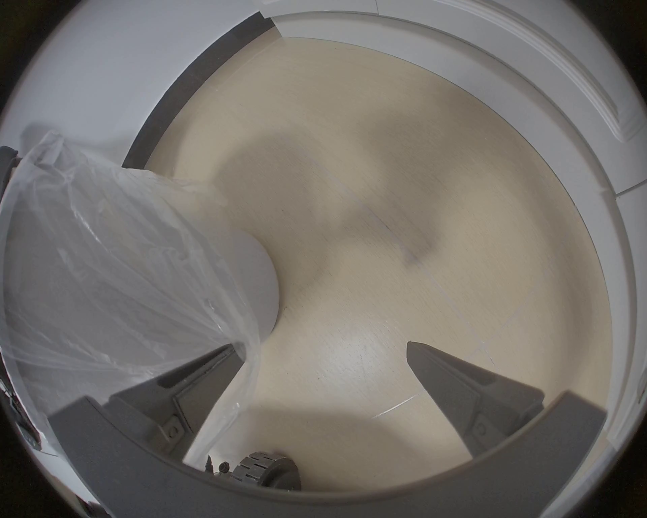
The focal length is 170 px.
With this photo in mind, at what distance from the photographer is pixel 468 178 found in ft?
0.509

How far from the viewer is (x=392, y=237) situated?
18.1cm

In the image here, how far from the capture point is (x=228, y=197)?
25.9 centimetres

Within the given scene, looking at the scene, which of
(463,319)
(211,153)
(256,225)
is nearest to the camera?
(463,319)

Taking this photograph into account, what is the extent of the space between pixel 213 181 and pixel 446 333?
424mm

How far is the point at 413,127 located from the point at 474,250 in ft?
0.552

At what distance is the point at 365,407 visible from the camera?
0.578 ft

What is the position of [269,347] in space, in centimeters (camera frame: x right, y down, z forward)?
(-7.5, 12.1, 22.2)

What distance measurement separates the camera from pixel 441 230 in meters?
0.165

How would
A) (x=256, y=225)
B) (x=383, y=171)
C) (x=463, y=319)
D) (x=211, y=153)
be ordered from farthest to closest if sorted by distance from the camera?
(x=211, y=153), (x=256, y=225), (x=383, y=171), (x=463, y=319)

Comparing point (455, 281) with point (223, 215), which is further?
point (223, 215)

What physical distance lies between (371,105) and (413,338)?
0.308m

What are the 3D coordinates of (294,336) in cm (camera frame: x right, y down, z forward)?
(-3.7, 9.8, 21.1)

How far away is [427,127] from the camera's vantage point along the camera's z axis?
17.0cm

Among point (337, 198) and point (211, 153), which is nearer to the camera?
point (337, 198)

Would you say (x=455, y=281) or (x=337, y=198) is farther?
(x=337, y=198)

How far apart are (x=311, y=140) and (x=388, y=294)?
227 mm

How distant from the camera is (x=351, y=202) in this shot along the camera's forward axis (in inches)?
7.75

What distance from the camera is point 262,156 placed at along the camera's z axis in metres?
0.243

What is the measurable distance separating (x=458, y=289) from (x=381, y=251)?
0.095 meters

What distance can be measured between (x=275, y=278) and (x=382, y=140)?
22.2cm

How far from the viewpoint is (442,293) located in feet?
0.531

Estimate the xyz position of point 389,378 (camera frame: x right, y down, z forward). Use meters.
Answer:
(0.076, 0.137, 0.171)
